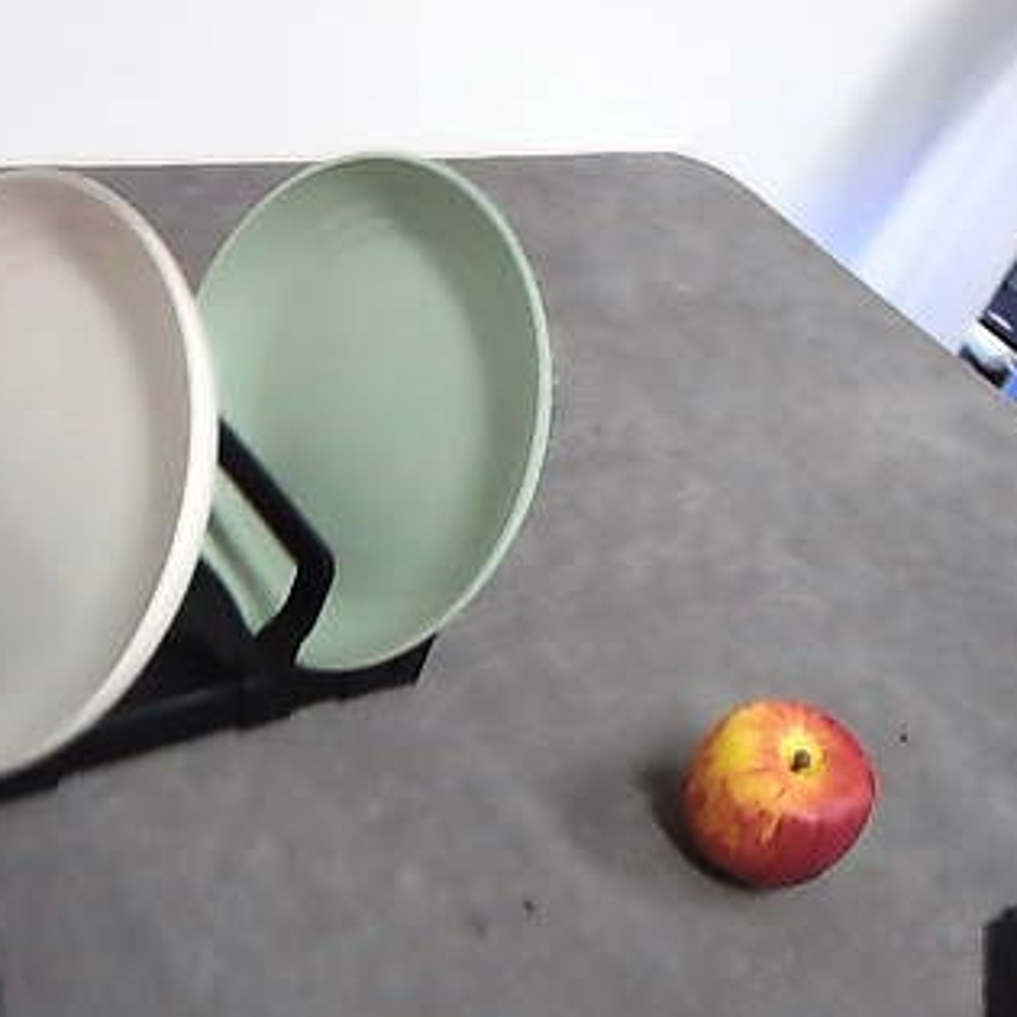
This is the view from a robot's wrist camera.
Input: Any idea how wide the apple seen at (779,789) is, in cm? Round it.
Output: Looks like 7 cm.
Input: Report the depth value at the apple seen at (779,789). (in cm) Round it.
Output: The apple seen at (779,789) sits about 57 cm away.
